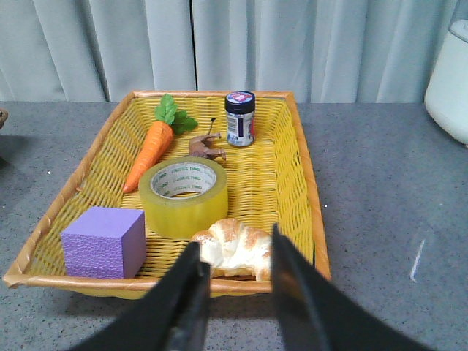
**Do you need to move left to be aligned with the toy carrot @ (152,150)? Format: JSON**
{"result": true}

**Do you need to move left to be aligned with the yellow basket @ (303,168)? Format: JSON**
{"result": false}

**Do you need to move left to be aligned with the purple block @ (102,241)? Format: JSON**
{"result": true}

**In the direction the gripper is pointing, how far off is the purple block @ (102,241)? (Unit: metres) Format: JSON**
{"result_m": 0.190}

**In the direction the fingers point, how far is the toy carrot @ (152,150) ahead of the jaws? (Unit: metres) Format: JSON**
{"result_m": 0.419}

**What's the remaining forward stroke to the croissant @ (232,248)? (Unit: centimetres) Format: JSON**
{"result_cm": 20.8}

